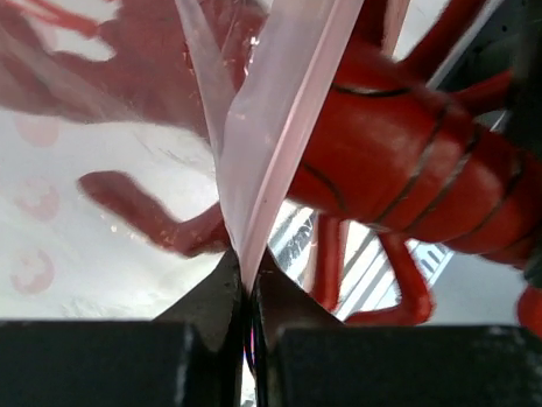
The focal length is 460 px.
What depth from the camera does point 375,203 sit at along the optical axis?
118mm

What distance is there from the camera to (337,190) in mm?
118

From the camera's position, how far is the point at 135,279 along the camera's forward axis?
0.325m

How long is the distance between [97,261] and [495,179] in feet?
0.883

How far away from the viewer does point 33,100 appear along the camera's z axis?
0.286 meters

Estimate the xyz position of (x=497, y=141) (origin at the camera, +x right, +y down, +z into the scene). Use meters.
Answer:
(0.059, -0.016, 0.120)

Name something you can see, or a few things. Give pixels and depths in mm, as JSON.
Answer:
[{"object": "zip-top bag", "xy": [4, 174], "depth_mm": 288}]

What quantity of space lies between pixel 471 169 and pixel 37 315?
0.972 ft

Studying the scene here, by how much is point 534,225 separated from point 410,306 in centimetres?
4.6

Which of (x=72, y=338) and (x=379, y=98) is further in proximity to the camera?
(x=379, y=98)

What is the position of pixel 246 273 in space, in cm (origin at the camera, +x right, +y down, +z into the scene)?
(-0.6, 1.6, 11.0)

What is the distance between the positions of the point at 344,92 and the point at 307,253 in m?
0.286

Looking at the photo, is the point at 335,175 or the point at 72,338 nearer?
the point at 72,338

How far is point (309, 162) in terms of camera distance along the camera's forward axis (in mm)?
115

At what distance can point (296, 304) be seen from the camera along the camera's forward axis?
90 millimetres

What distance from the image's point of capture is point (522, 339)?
0.035 m

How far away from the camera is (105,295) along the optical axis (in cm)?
31.9

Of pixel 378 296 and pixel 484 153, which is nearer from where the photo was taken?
pixel 484 153
